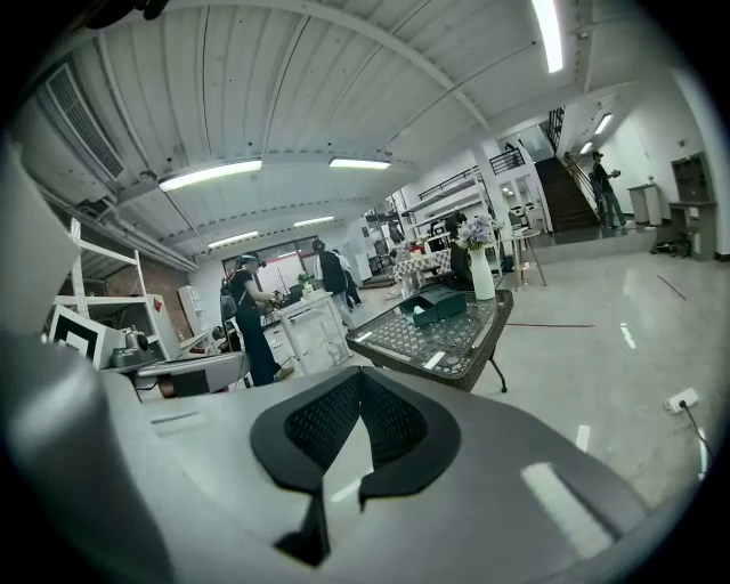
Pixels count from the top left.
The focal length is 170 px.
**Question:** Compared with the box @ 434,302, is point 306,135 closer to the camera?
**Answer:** Nope.

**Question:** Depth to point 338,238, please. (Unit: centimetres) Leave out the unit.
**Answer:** 561.2

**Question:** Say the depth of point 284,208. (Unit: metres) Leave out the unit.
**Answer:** 3.791

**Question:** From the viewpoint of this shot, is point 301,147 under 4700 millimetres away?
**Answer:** Yep.

